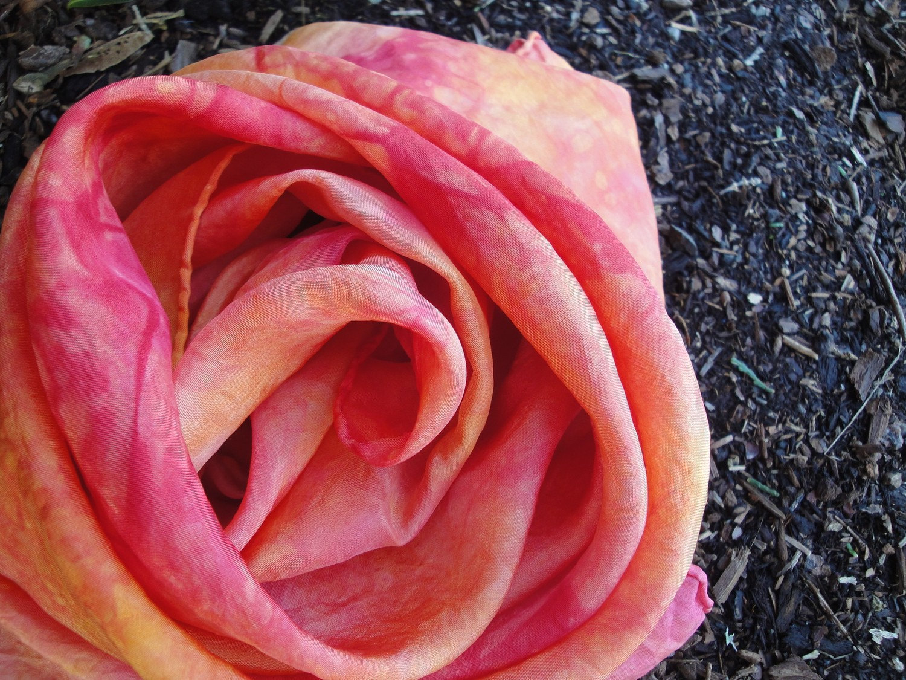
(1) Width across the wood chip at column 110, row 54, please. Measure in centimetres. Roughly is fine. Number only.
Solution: 1
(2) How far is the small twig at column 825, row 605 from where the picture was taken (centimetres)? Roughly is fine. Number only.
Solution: 44
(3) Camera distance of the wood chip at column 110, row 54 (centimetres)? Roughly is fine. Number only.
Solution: 45
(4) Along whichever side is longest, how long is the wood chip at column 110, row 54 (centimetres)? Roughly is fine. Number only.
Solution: 4
